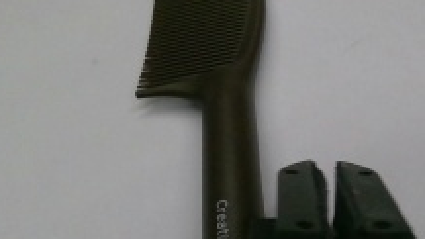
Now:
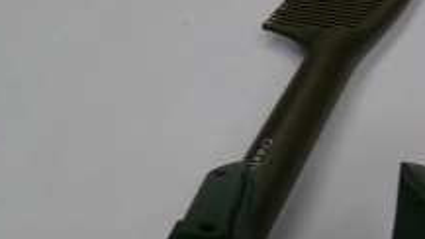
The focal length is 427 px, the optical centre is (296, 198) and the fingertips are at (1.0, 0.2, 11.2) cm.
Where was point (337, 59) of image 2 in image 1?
[239, 95]
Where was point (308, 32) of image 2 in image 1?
[189, 83]
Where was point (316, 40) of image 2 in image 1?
[204, 87]
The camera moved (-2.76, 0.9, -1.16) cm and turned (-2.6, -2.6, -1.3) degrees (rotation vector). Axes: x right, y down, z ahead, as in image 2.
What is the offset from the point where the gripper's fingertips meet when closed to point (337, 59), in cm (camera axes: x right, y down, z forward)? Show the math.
In image 1: (239, 95)
Lens distortion: small
Without the rotation = (239, 95) rotated by (2.6, 2.6, 1.3) degrees = (261, 74)
Parallax in x = 261 − 337 = -76 px
Pixels from centre = 261 − 296 = -35 px
Depth = (focal length × move right − pixels from centre × move ahead) / parallax = (427 × (-2.76) − (-35) × (-1.16)) / (-76) = (-1178.52 − 40.6) / (-76) = -1219.12 / (-76) = 16.0 cm
Right of the camera = (x − centre x) × depth / focal length = (337 − 296) × 16.0 / 427 = 1.5 cm
Down from the camera = (y − centre y) × depth / focal length = (59 − 198) × 16.0 / 427 = -5.2 cm
From the fingertips = (right, down, depth) − fingertips = (1.5, -5.2, 16.0) − (1.0, 0.2, 11.2) = (0.5, -5.4, 4.8) cm
Between the fingers? no
